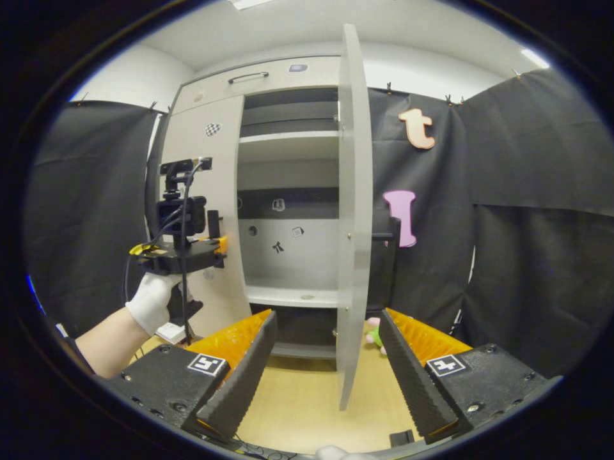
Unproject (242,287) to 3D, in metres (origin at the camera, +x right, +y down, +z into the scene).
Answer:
(-0.146, 0.143, 0.440)

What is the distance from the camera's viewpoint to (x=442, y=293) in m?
0.841

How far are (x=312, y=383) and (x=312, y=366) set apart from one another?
0.270 ft

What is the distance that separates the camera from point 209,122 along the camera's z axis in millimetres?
382

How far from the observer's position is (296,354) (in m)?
0.489

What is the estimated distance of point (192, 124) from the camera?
15.18 inches

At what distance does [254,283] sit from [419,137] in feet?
3.144

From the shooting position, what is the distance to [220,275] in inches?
17.26

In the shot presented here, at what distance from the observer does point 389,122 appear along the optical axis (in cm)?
78.8

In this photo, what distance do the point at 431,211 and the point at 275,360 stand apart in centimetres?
92.0

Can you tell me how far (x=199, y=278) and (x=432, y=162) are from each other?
999 mm

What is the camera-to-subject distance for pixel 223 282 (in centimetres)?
44.2

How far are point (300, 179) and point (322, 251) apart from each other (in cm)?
28.3

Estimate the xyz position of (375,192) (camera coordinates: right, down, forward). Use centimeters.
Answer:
(28.3, -18.2, 83.4)

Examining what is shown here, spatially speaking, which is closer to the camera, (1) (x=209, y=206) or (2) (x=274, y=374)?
(1) (x=209, y=206)

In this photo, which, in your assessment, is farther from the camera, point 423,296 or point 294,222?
point 423,296

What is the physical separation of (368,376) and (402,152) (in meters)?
0.981

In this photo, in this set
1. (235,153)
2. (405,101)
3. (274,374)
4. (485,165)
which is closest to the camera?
(235,153)

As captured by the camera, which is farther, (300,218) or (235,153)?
(300,218)

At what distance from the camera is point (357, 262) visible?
164mm

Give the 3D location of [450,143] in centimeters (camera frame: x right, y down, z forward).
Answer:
(66.0, -49.0, 75.0)

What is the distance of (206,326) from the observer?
490mm

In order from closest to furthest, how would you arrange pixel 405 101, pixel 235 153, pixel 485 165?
pixel 235 153, pixel 485 165, pixel 405 101
